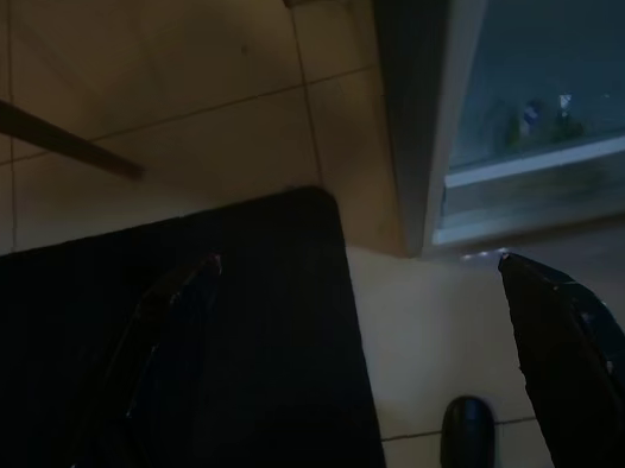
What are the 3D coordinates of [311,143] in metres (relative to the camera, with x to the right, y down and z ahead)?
(0.000, -0.151, 0.794)

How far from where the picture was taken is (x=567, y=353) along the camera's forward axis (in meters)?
0.077

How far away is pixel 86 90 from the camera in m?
0.906

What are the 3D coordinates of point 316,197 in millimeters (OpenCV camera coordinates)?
(8, -58, 763)

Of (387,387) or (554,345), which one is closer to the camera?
(554,345)

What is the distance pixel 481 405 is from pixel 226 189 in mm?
516

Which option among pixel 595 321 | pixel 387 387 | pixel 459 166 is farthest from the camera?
pixel 387 387

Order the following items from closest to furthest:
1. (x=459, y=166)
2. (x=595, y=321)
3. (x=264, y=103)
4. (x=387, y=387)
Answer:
(x=595, y=321) → (x=459, y=166) → (x=387, y=387) → (x=264, y=103)

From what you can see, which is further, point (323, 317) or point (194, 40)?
point (194, 40)

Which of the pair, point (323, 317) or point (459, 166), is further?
point (323, 317)

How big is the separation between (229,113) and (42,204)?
1.251ft

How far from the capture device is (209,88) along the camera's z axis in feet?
2.827

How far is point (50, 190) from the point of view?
2.898 ft

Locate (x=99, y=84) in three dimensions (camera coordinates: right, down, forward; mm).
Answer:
(-397, -279, 903)

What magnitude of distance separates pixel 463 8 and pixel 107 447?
0.146 metres

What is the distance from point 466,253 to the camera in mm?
686

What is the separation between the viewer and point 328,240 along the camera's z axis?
737 millimetres

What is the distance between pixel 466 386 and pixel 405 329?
111 millimetres

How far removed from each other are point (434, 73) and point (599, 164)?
1.171ft

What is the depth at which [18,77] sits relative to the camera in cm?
94.0

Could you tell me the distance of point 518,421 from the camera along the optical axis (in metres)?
0.627

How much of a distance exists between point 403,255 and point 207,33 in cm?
54.7

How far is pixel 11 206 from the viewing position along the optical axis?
89.2 cm
